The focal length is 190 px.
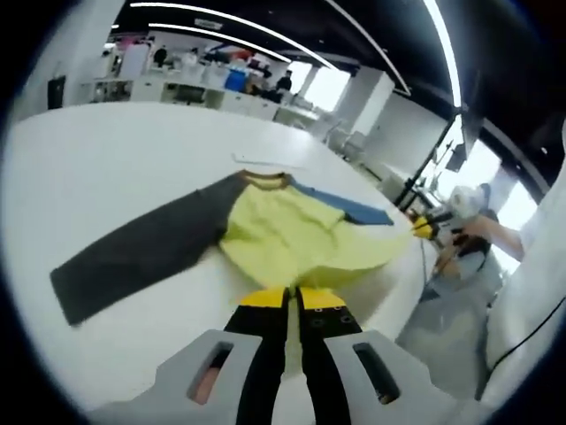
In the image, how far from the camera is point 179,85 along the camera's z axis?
2135mm

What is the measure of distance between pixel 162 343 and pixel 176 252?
128mm

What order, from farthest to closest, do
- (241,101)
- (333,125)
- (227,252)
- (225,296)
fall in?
(333,125), (241,101), (227,252), (225,296)

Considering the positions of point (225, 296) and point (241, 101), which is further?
point (241, 101)

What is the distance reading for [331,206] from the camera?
0.50 metres

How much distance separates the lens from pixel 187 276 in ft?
0.68

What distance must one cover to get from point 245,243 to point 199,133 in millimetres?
485

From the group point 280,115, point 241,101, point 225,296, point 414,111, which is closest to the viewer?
point 225,296

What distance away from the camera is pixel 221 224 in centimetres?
29.8

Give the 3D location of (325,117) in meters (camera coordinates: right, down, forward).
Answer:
(0.508, -1.333, 2.513)

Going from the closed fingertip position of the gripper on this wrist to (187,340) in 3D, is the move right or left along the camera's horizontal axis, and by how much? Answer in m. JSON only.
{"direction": "left", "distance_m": 0.110}

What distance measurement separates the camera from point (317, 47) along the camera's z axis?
13.469 ft

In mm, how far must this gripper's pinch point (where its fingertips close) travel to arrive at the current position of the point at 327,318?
55

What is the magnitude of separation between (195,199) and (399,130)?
5.27 meters

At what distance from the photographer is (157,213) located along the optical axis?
0.25m

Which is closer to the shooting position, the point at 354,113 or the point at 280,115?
the point at 280,115

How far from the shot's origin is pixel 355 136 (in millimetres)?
3716

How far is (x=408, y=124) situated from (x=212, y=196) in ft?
17.26

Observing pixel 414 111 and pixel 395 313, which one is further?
pixel 414 111

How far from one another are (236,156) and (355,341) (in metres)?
0.55

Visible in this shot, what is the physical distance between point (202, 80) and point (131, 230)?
2365 mm

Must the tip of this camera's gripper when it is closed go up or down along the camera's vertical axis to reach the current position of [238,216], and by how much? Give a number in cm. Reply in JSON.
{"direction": "up", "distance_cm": 3.5}

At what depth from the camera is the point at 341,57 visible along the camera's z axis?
4042 mm

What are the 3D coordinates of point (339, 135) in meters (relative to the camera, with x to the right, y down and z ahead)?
(0.973, -1.439, 3.486)

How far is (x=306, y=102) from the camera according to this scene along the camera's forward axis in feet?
13.96

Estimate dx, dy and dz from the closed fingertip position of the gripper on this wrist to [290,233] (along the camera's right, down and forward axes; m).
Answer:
(0.002, -0.002, 0.228)

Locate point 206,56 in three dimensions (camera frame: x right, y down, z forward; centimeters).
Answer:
(-260.8, -469.6, 394.5)
